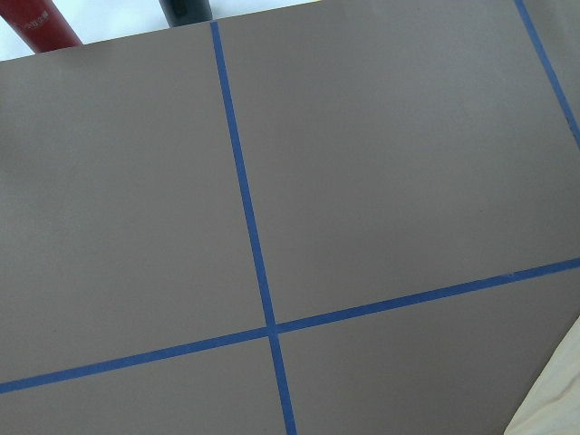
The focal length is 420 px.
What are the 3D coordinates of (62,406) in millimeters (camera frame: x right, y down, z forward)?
(-231, 189, 425)

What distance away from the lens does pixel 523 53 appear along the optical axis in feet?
1.74

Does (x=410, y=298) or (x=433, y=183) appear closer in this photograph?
(x=410, y=298)

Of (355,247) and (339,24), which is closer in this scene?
(355,247)

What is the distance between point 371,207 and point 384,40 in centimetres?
22.4

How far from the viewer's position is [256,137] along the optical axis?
19.80 inches

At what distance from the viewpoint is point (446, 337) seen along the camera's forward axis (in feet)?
1.45

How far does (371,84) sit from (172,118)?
0.25 metres

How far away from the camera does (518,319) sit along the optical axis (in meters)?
0.45

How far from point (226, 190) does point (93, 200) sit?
0.498ft

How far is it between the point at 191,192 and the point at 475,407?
37.7 centimetres

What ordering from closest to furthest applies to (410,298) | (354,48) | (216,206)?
1. (410,298)
2. (216,206)
3. (354,48)

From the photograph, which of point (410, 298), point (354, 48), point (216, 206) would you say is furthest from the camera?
point (354, 48)

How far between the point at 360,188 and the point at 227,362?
0.24 meters

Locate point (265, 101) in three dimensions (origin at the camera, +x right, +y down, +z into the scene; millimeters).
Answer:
(-31, -145, 516)

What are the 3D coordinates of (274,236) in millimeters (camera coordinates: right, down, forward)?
(-18, 19, 470)

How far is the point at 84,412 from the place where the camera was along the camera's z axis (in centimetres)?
42.4

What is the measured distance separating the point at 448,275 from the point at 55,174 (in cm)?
46.1

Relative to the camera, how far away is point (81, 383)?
43.1 cm

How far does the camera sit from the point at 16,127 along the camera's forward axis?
508 millimetres

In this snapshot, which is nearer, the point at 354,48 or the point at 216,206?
the point at 216,206

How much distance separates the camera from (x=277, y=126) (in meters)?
0.51

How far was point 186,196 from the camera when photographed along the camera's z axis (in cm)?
48.4
